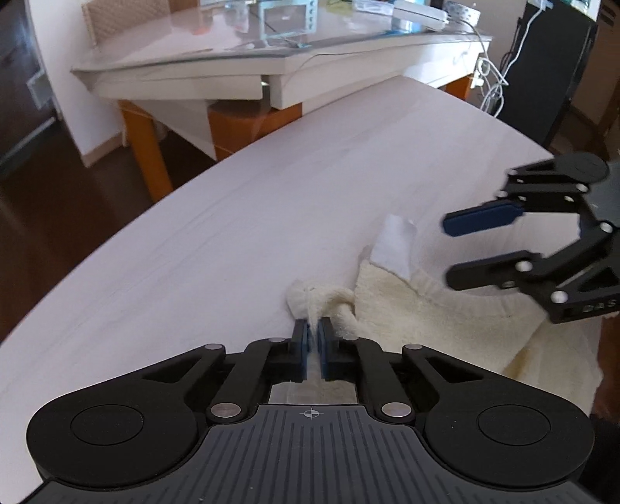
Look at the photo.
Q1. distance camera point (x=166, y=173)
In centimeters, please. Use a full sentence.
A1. The range from the camera to point (x=166, y=173) is 90.1 cm.

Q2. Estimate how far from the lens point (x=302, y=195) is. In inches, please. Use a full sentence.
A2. Point (x=302, y=195) sits 9.2 in from the camera.

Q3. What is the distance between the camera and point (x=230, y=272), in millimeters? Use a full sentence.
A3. The z-distance from the camera to point (x=230, y=272) is 190 mm.

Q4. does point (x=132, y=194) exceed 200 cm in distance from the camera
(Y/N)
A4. N

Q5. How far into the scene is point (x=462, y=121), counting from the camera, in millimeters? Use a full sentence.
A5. Looking through the camera, point (x=462, y=121) is about 328 mm away.

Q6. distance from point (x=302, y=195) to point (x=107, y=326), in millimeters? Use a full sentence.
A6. The segment joining point (x=302, y=195) and point (x=107, y=326) has a length of 182 mm.

